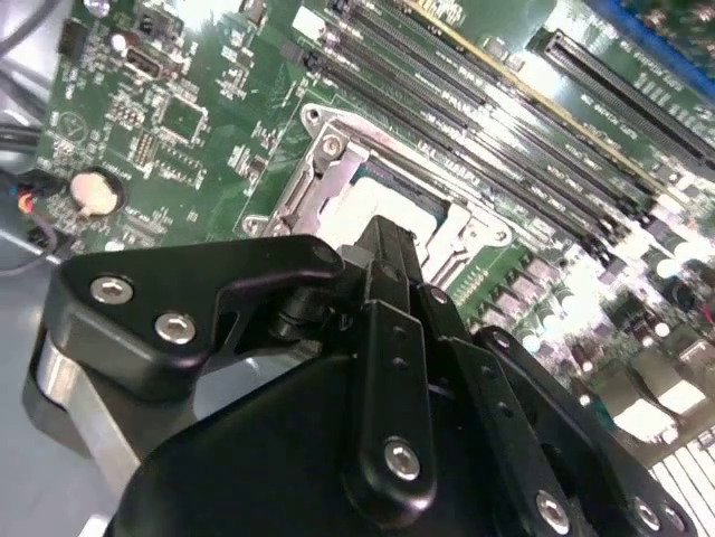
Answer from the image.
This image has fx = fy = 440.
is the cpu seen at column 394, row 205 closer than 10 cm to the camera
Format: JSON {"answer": false}
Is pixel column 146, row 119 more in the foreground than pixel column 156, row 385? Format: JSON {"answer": false}
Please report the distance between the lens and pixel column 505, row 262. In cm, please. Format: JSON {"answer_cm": 20.1}
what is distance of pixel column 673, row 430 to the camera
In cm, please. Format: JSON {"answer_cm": 20.2}
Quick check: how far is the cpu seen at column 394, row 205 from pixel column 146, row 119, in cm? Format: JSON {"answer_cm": 10.9}
